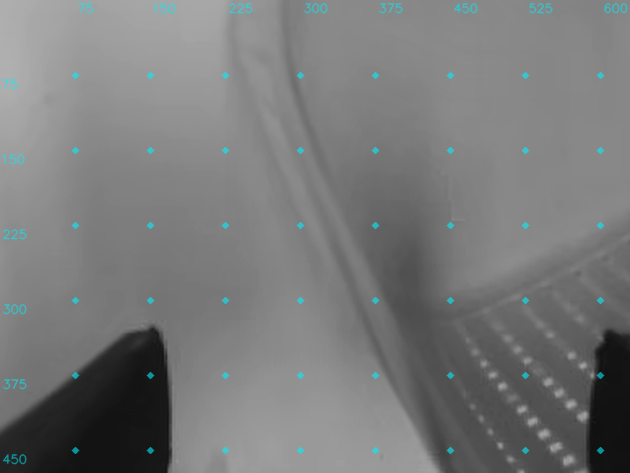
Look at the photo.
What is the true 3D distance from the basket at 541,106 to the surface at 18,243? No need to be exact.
0.15 m.
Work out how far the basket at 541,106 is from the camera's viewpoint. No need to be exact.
0.24 m.
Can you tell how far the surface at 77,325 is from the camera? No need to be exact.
0.20 m.
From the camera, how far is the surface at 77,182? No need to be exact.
0.20 m.
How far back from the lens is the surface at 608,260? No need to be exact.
0.26 m.
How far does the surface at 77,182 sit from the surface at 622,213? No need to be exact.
0.17 m.
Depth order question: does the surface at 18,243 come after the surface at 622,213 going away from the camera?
Nope.
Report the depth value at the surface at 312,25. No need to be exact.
0.21 m.
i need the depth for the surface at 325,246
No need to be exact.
0.22 m.
